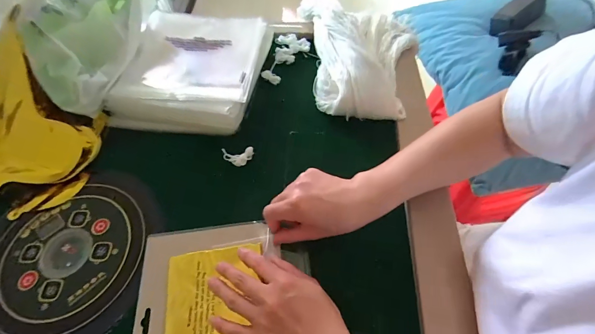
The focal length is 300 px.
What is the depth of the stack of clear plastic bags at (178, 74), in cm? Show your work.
Endpoints: (109, 125), (272, 30)
Actual size ≈ 31.6 cm
Size in the image = √((272 − 109)² + (125 − 30)²) = 189 px
Depth = focal length × actual size ÷ size in the image = 300 × 31.6 ÷ 189 = 50.2 cm
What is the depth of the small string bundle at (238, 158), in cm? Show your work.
Endpoints: (222, 157), (254, 154)
Actual size ≈ 4.3 cm
Size in the image = √((254 − 222)² + (157 − 154)²) = 32 px
Depth = focal length × actual size ÷ size in the image = 300 × 4.3 ÷ 32 = 40.3 cm
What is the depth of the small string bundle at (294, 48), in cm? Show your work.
Endpoints: (275, 48), (310, 48)
Actual size ≈ 6.2 cm
Size in the image = 310 − 275 = 35 px
Depth = focal length × actual size ÷ size in the image = 300 × 6.2 ÷ 35 = 53.1 cm
